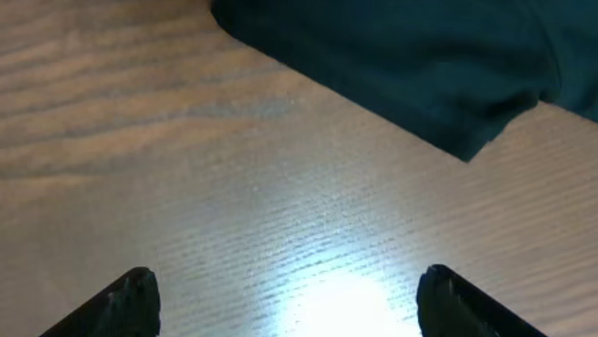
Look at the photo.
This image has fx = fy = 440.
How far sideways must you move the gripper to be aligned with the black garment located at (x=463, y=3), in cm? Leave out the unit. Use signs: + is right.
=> +9.0
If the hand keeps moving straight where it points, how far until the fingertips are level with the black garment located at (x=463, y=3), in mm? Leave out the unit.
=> 164
